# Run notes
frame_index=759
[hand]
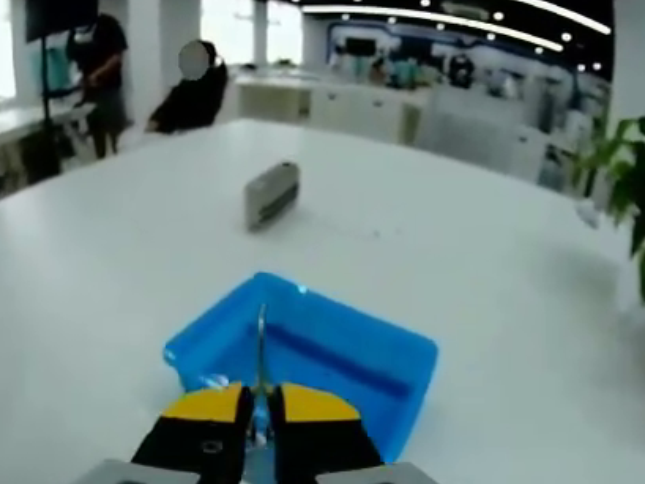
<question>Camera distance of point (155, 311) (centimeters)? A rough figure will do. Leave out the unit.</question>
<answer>30</answer>
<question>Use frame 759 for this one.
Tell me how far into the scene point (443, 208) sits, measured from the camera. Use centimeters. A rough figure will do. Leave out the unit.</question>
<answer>60</answer>
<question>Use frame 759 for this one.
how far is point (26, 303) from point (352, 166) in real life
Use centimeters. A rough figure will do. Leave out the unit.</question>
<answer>68</answer>
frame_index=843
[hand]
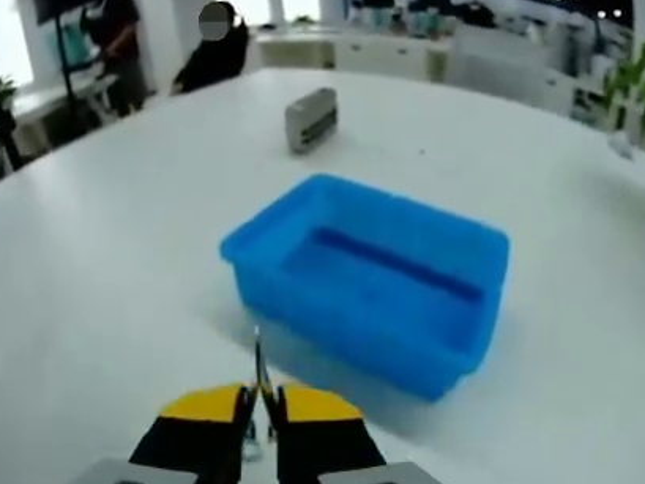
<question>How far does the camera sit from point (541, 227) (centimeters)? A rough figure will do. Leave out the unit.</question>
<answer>32</answer>
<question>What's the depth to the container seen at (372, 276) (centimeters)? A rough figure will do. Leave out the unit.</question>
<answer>26</answer>
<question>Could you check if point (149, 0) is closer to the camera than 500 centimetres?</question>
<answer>Yes.</answer>
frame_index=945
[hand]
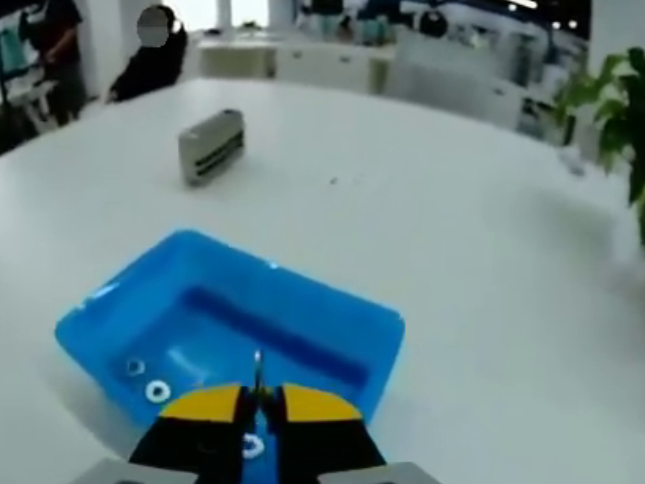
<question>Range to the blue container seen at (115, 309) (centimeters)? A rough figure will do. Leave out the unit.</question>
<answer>18</answer>
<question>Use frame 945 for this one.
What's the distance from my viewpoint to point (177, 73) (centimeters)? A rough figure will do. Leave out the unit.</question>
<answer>169</answer>
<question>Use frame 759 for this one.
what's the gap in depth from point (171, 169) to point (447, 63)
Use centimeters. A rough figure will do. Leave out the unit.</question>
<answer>387</answer>
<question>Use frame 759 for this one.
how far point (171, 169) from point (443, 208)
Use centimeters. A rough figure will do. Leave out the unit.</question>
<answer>56</answer>
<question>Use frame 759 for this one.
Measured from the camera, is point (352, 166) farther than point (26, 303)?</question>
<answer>Yes.</answer>
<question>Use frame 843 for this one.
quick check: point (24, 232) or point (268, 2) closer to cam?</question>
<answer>point (24, 232)</answer>
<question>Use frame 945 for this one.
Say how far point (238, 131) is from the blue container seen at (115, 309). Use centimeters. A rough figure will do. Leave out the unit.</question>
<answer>32</answer>
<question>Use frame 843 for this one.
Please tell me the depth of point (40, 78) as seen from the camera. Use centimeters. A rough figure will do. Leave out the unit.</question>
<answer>266</answer>
